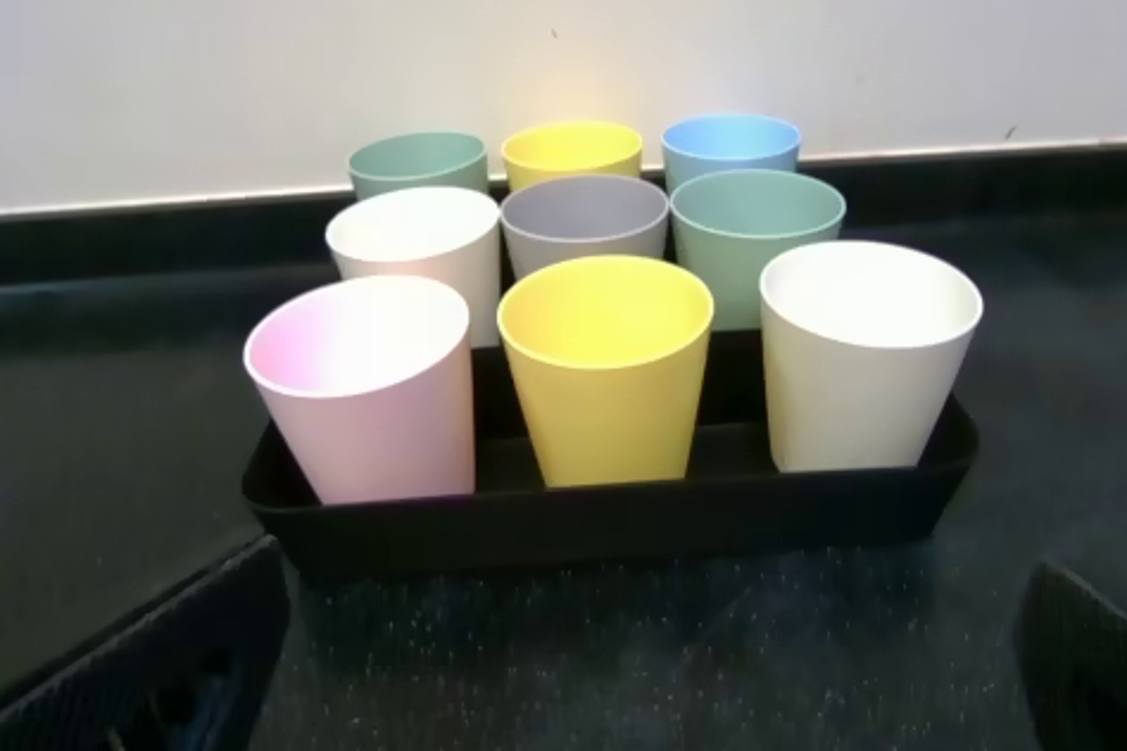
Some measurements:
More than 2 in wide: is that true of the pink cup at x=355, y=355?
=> Yes
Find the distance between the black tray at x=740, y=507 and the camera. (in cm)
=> 28.0 cm or so.
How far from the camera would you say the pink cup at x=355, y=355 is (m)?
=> 0.305 m from the camera.
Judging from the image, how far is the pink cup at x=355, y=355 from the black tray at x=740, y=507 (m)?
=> About 0.161 m.
